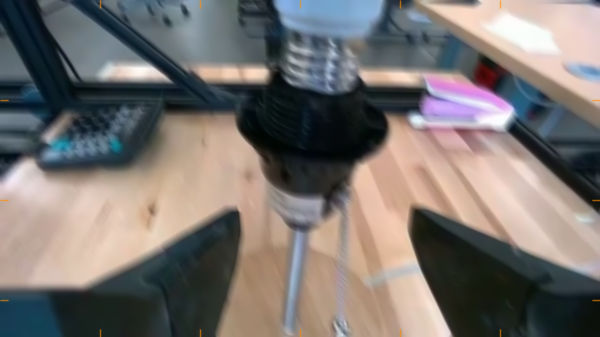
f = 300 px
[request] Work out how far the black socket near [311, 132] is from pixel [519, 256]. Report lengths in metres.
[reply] 0.065 meters
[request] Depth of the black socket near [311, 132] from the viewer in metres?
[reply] 0.102 meters
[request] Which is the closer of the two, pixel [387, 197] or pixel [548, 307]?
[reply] Pixel [548, 307]
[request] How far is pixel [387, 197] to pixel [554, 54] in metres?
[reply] 0.526 meters
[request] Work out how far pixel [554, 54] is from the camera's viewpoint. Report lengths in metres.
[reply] 0.587 meters
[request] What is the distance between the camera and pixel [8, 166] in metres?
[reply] 0.353 meters
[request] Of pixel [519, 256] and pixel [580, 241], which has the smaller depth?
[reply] Pixel [519, 256]
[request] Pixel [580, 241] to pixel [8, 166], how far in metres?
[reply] 0.655 meters
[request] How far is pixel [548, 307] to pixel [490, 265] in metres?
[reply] 0.014 meters
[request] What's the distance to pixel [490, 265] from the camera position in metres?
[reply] 0.067 meters
